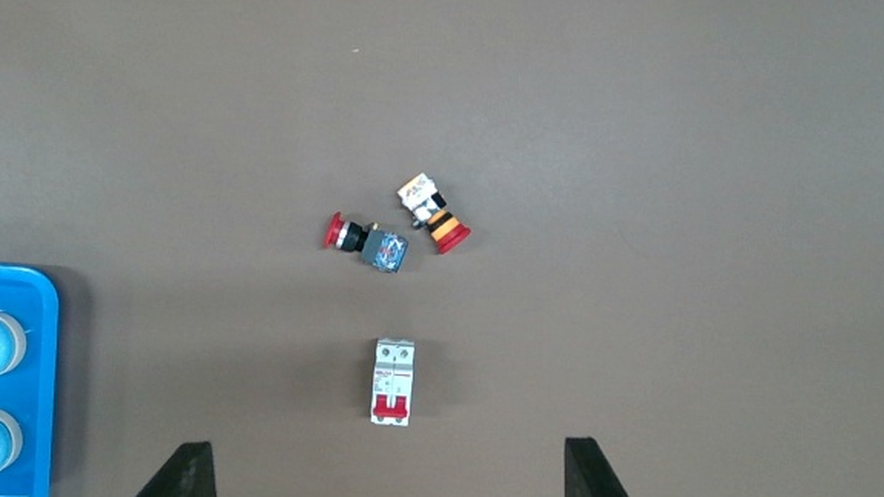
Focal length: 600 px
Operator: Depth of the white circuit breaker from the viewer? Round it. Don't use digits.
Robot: Fifty-six centimetres
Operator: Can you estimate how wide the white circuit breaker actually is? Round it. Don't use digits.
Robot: Four centimetres
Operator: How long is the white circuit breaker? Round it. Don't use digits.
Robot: Eight centimetres
